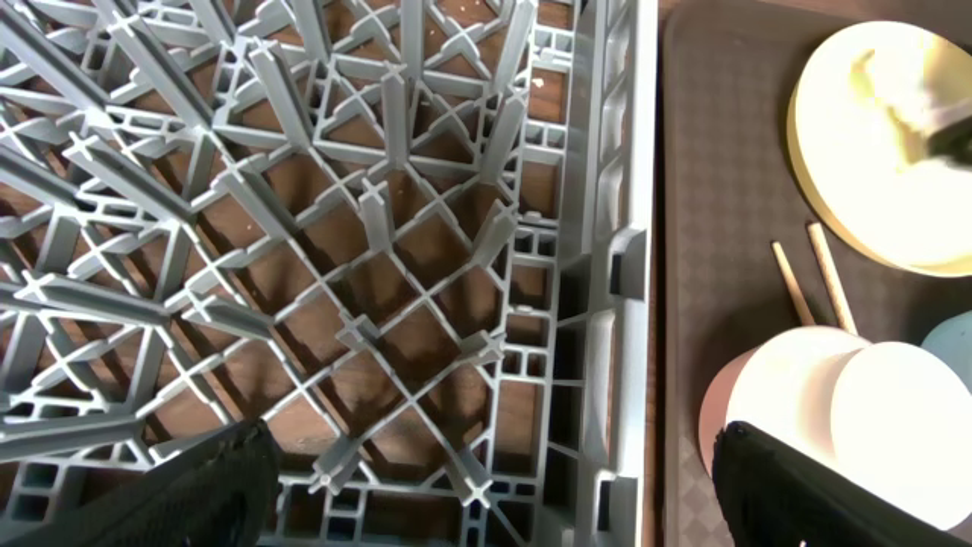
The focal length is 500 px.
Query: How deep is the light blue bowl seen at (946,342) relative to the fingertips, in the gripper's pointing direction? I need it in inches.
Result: around 7.1 in
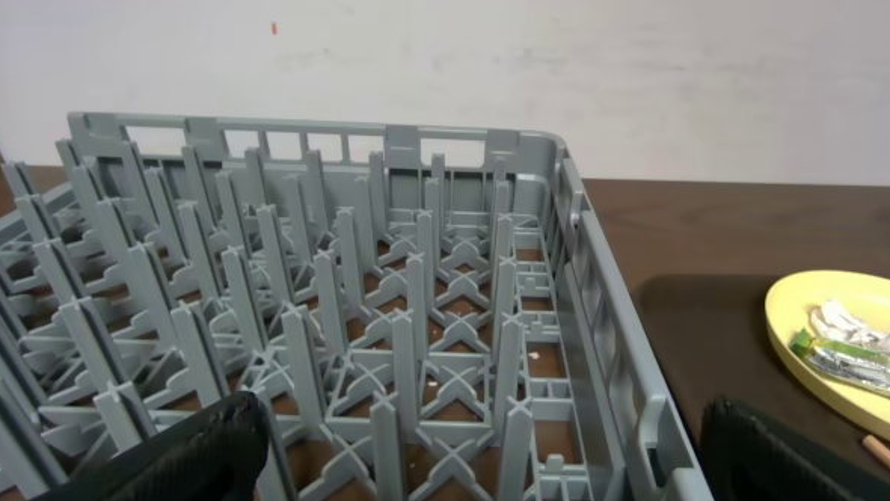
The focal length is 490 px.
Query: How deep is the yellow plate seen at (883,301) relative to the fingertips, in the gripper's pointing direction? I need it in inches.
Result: around 10.6 in
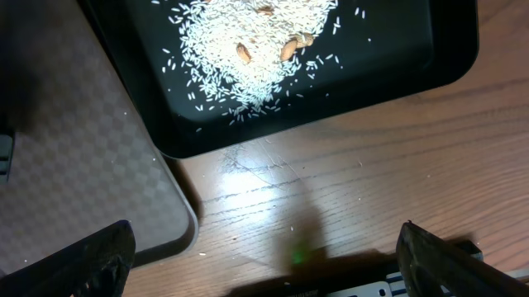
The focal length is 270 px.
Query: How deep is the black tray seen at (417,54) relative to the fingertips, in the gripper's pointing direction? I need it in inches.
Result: around 7.2 in
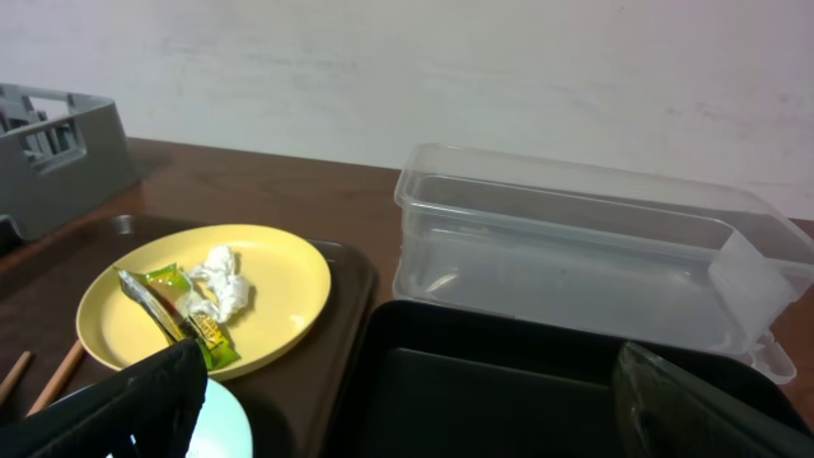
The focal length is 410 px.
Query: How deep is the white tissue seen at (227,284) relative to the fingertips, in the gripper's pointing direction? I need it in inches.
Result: around 8.3 in
